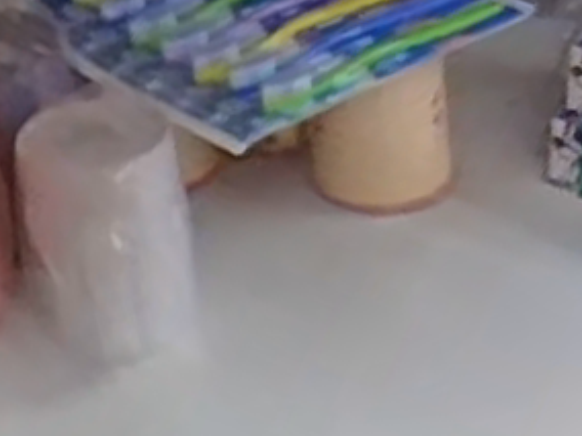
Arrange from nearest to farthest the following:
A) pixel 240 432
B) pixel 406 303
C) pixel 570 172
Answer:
pixel 240 432 → pixel 406 303 → pixel 570 172

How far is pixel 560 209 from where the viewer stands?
2.813 feet

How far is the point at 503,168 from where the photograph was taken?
35.90 inches

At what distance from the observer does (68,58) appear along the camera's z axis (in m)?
0.808

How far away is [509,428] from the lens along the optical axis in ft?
2.318

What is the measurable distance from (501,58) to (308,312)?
32.1 centimetres

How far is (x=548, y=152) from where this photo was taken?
88.1 cm

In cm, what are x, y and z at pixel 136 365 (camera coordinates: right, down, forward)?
(-7.7, 7.3, 73.2)

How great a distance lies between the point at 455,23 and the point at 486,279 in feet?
0.467

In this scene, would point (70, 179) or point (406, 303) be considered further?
point (406, 303)

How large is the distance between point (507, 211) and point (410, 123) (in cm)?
7.6

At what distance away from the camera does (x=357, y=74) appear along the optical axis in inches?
30.51

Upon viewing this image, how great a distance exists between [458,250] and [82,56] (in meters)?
0.237

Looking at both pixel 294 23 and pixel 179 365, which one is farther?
pixel 294 23

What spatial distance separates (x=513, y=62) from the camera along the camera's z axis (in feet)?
3.326

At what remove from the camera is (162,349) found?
0.724 m

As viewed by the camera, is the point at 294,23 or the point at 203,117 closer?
the point at 203,117

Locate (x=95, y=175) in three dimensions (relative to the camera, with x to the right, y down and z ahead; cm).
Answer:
(-9.3, -2.1, 70.1)

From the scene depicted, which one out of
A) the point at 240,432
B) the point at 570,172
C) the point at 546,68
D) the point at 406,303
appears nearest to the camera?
the point at 240,432

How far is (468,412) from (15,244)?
254 millimetres

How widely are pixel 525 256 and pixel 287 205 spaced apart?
0.138 metres

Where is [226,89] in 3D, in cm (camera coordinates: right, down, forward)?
(-3.4, -6.8, 77.5)

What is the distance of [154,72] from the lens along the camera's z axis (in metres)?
0.800
